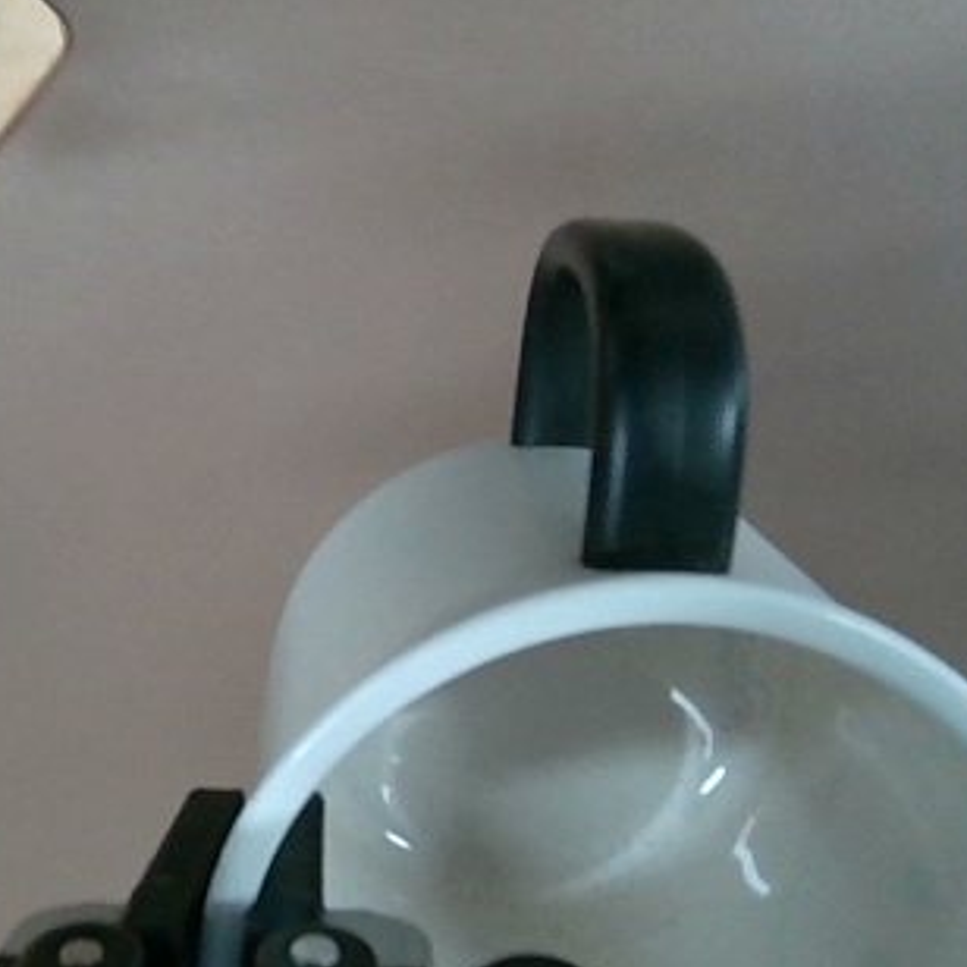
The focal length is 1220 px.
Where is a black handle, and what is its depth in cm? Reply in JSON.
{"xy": [632, 365], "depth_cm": 12.2}
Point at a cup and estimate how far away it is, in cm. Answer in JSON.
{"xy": [591, 733], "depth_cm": 19.6}
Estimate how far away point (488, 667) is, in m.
0.19
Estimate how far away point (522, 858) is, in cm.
20.0
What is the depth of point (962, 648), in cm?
54.3
